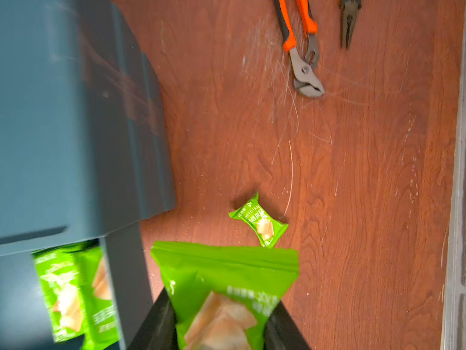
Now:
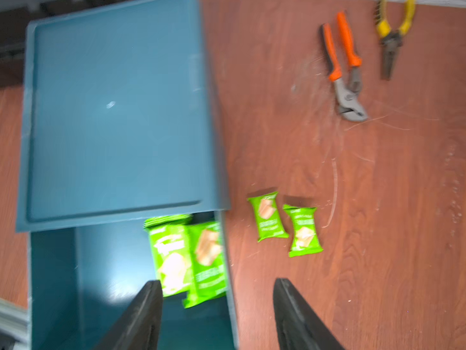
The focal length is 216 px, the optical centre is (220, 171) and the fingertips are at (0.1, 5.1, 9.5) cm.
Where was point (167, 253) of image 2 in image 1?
[60, 286]
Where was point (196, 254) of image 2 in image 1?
[94, 287]
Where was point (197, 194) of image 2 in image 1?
[63, 217]
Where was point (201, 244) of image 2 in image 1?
[100, 274]
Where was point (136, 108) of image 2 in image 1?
out of view
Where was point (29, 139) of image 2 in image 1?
out of view
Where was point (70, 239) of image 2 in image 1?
out of view
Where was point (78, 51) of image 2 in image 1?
out of view
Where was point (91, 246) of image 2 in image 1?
out of view
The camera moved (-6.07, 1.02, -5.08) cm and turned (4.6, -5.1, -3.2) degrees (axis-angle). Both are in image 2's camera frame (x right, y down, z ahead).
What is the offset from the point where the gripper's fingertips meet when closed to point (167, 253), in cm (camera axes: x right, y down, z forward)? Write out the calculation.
Same point in image 1: (60, 286)
Lens distortion: small
With the camera's turn undone = (60, 286) rotated by (-4.6, 5.1, 3.2) degrees = (75, 293)
Disparity in x = 75 - 167 = -92 px
Pixels from centre = 75 - 220 = -145 px
Depth = (focal length × move right - pixels from centre × move ahead) / disparity = (216 × (-6.07) - (-145) × (-5.08)) / (-92) = (-1311.12 - 736.6) / (-92) = -2047.72 / (-92) = 22.3 cm
Right of the camera ≈ -5.6 cm
Down from the camera ≈ 7.9 cm
From the fingertips = (right, down, depth) - fingertips = (-5.6, 7.9, 22.3) - (0.1, 5.1, 9.5) = (-5.7, 2.8, 12.8) cm
Would the fingertips close on that exact spot? no
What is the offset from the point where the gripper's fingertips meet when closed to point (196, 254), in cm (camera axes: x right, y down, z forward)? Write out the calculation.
Same point in image 1: (94, 287)
Lens distortion: small
With the camera's turn undone = (94, 287) rotated by (-4.6, 5.1, 3.2) degrees = (107, 297)
Disparity in x = 107 - 196 = -89 px
Pixels from centre = 107 - 220 = -113 px
Depth = (focal length × move right - pixels from centre × move ahead) / disparity = (216 × (-6.07) - (-113) × (-5.08)) / (-89) = (-1311.12 - 574.04) / (-89) = -1885.16 / (-89) = 21.2 cm
Right of the camera ≈ -2.4 cm
Down from the camera ≈ 7.5 cm
From the fingertips = (right, down, depth) - fingertips = (-2.4, 7.5, 21.2) - (0.1, 5.1, 9.5) = (-2.5, 2.4, 11.7) cm
Would the fingertips close on that exact spot? no
